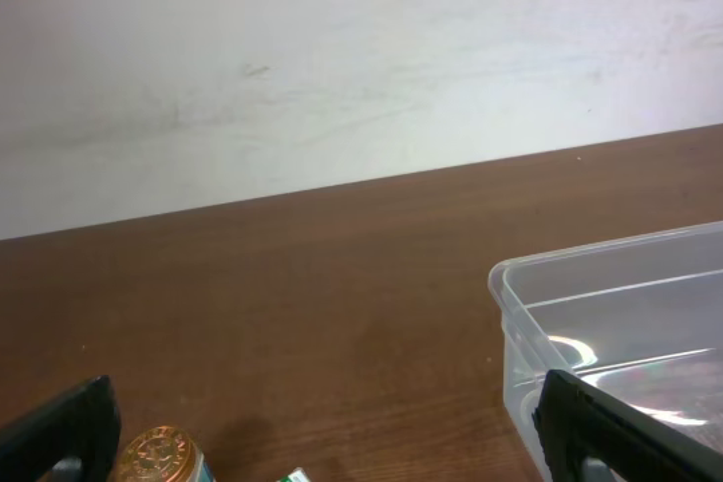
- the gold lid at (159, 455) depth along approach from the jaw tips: 0.082 m
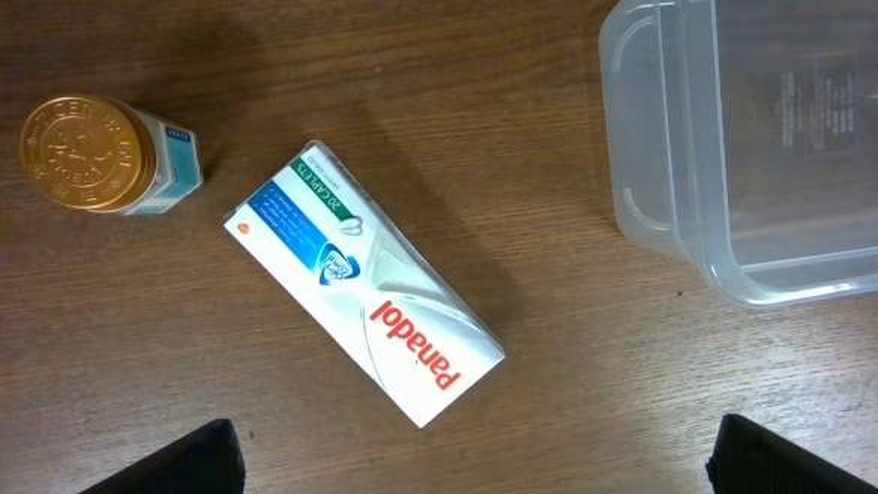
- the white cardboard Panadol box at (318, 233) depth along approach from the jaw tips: 0.113 m
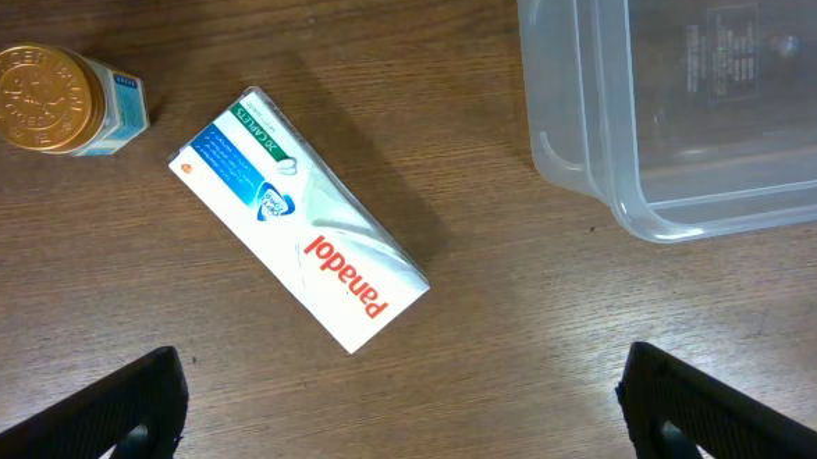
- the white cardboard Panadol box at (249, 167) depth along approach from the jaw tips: 0.113 m
